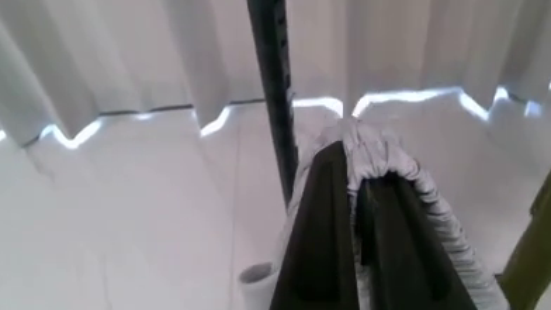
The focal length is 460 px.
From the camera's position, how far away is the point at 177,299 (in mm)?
1019

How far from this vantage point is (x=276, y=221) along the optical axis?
3.695ft

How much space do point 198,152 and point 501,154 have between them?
0.846m

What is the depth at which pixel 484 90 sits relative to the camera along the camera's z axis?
1.295 meters

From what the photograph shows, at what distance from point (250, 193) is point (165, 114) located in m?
0.431

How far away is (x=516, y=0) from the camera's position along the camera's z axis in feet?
3.630

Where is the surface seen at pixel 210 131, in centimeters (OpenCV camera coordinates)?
(-19.0, -6.8, 137.9)

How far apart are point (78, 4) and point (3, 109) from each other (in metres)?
0.381

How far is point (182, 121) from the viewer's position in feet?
4.672

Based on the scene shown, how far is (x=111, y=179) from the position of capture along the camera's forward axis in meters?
1.291

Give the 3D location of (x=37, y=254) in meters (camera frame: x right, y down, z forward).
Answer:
(-0.579, 0.244, 1.150)

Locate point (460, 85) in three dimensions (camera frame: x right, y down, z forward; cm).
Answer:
(56.5, -21.2, 135.7)

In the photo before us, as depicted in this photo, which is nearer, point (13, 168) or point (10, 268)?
point (10, 268)

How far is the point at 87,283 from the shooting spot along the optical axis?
107.6 centimetres

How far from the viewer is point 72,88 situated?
1.332 meters

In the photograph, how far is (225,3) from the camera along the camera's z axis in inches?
46.57

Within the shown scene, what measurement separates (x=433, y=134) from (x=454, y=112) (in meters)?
0.127

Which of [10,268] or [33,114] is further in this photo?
[33,114]

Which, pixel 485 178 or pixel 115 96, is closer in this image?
pixel 485 178

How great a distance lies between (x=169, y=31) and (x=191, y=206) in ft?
1.444

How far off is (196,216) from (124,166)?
0.962 ft
